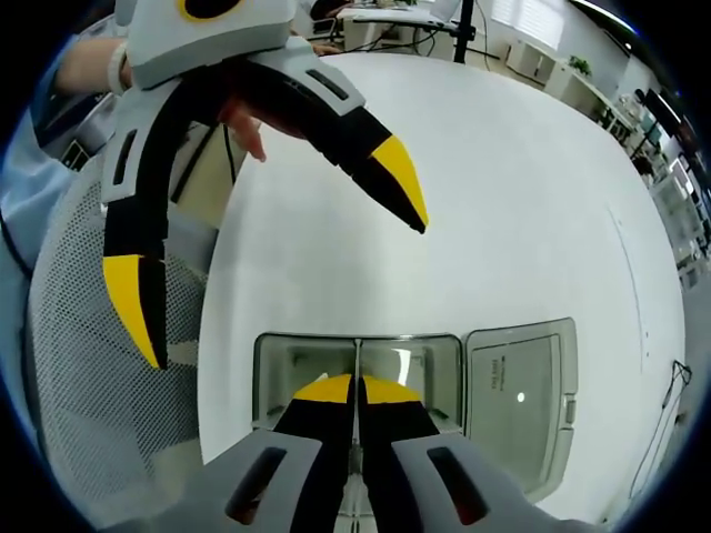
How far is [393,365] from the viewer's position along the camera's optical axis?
0.153 meters

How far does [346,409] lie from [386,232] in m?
0.146

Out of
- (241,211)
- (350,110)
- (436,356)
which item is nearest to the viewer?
(350,110)

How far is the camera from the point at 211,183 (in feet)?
4.088

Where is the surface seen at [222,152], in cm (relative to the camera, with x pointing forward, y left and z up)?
(136.2, 98.1, 87.2)

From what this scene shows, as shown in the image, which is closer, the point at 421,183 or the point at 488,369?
the point at 488,369

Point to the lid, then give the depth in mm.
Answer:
(517, 390), 117 mm

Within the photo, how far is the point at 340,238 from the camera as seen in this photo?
192mm

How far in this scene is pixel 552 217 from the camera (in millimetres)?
197

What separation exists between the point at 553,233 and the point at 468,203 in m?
0.113

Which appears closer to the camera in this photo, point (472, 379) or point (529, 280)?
point (472, 379)

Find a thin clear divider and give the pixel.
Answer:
[356,358]

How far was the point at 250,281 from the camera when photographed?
180mm

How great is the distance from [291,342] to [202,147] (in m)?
2.007

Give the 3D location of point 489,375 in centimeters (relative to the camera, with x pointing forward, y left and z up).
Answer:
(12.1, -8.4, -6.6)

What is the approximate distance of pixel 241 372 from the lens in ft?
0.504

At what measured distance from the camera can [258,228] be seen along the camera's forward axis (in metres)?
0.199

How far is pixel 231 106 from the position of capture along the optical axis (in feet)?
0.338

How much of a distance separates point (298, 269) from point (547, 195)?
298mm
